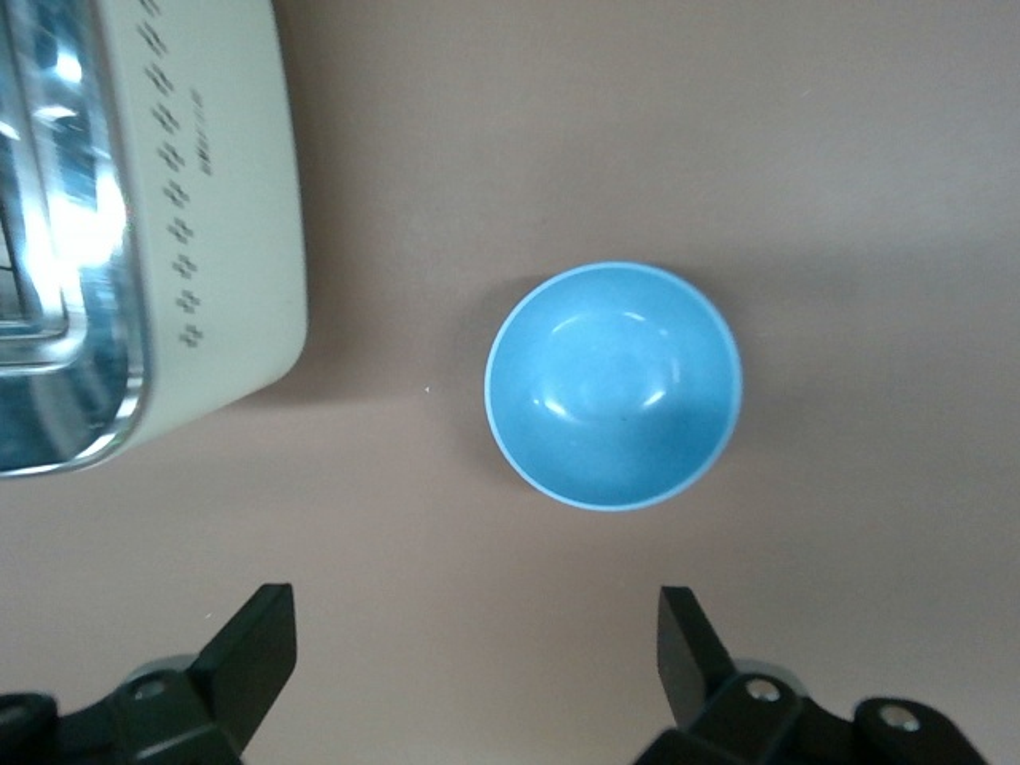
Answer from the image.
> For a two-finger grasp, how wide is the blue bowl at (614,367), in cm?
13.7
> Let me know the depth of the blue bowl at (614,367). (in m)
0.362
